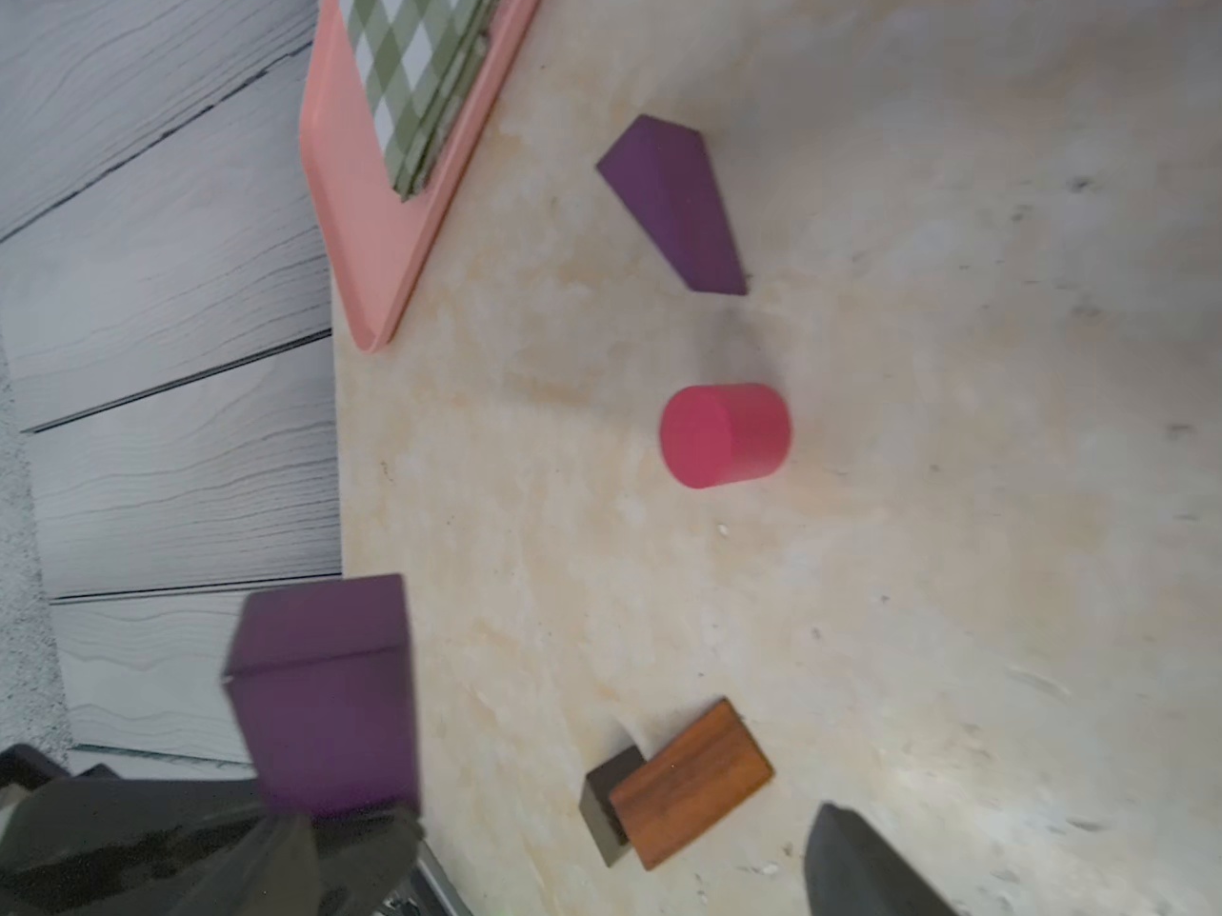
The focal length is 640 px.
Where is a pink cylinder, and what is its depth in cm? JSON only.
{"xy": [727, 431], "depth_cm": 18.7}
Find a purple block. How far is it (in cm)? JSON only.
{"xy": [676, 185], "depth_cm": 20.2}
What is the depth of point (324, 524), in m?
0.605
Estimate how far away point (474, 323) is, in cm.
36.6
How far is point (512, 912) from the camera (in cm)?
39.7
